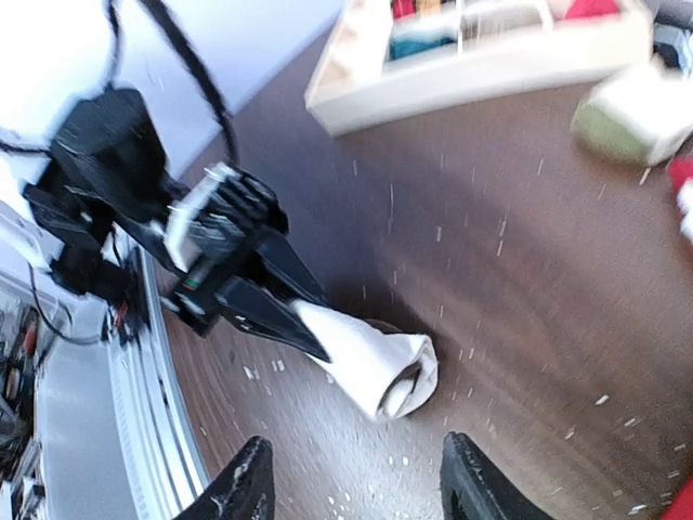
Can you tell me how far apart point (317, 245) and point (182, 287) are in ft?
0.482

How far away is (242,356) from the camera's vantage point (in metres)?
0.316

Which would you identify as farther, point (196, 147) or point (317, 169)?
point (196, 147)

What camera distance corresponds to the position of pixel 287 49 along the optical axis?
59.7cm

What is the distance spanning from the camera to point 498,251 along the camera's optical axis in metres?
0.235

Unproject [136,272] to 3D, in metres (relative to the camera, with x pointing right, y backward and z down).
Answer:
(-0.332, -0.504, 0.024)

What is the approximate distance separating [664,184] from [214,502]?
0.946ft

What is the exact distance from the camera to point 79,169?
174 millimetres

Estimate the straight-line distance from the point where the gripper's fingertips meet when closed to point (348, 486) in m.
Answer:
0.155

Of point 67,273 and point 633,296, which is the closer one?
point 633,296

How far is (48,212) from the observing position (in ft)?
0.712

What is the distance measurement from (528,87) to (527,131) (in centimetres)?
5.7

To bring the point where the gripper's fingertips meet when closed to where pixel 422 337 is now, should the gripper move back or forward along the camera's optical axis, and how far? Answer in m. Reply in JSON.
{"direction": "forward", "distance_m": 0.119}

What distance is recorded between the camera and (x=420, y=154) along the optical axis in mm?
314

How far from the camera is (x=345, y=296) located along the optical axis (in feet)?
0.938

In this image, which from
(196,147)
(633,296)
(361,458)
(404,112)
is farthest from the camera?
(196,147)

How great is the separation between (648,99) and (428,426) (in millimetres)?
282

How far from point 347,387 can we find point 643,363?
17.3 cm

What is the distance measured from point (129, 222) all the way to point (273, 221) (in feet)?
0.359

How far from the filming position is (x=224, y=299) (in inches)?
7.97

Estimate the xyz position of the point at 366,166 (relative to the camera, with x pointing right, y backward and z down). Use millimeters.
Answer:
(14, -343, -86)

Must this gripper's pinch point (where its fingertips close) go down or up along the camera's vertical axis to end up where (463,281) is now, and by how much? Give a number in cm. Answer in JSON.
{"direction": "up", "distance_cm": 3.8}

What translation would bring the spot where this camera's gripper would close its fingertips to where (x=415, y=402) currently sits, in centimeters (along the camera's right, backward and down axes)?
(3.7, -11.5, 3.3)

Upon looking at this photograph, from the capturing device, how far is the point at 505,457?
0.175m

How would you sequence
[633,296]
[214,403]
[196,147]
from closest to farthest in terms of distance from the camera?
[633,296] < [214,403] < [196,147]

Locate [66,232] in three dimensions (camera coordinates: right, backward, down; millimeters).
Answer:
(-226, -231, -19)

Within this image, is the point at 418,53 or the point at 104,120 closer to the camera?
the point at 104,120
